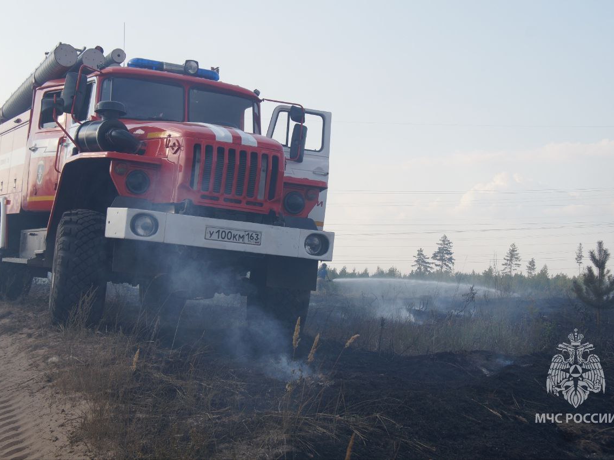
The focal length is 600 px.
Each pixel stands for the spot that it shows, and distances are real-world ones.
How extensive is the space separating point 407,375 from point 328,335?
8.73ft

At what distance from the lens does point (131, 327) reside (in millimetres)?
6785

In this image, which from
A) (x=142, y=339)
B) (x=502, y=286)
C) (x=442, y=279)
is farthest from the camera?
(x=442, y=279)

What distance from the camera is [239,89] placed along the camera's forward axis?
7982 millimetres

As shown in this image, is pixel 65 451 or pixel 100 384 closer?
pixel 65 451

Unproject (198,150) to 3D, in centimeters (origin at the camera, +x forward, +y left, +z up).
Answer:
(609, 110, 81)

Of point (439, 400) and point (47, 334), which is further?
point (47, 334)

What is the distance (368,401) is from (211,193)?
2675 millimetres

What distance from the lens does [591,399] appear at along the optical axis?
5394 mm

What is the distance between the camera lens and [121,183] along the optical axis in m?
6.00

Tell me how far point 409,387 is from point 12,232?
6.75 meters

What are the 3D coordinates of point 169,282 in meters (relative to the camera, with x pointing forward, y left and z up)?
(6.30, 1.44, -0.55)

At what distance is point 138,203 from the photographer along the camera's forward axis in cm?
592

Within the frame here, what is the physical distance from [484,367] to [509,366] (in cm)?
27

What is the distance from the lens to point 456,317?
1073 cm

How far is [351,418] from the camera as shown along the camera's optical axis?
13.9 feet

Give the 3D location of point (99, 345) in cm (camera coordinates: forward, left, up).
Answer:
(561, 194, -109)

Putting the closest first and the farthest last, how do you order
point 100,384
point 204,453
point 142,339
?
point 204,453
point 100,384
point 142,339

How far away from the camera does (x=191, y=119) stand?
7417 mm

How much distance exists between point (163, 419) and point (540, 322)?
7.85 m

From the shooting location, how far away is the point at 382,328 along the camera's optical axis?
797 cm

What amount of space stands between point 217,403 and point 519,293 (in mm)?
15372
